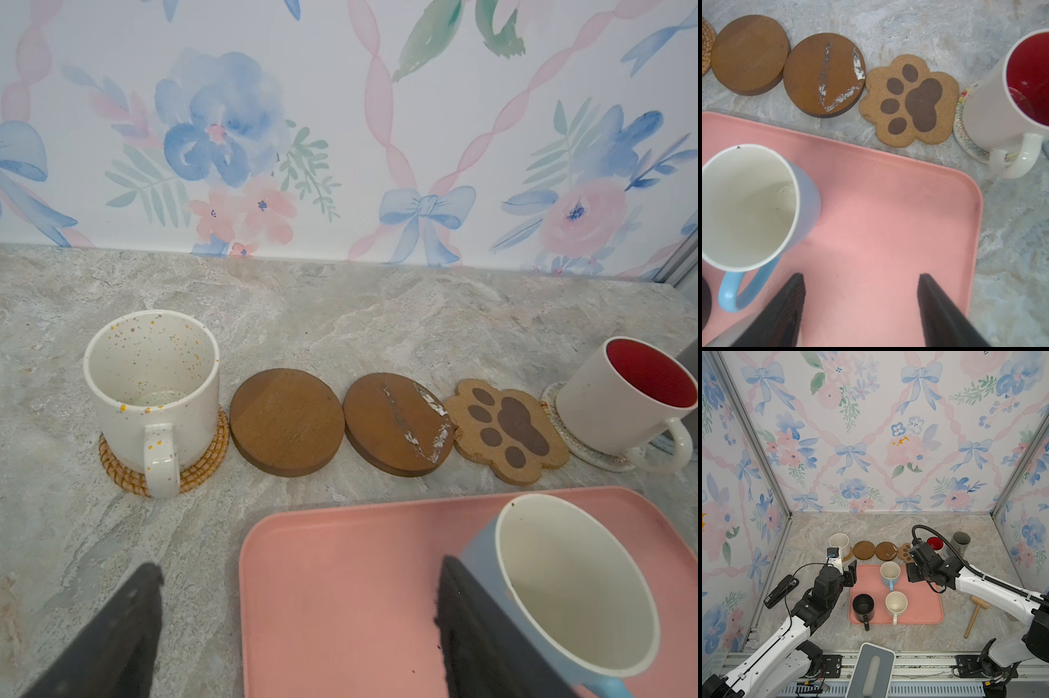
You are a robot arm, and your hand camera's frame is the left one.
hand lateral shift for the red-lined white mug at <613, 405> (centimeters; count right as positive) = 29.8
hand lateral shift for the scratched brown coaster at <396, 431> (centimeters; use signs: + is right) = 9.6
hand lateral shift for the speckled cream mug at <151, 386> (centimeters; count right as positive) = -12.6
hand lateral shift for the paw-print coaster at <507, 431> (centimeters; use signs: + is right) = 21.8
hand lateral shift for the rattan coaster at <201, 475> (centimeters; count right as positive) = -7.6
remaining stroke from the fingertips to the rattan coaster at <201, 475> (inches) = 7.1
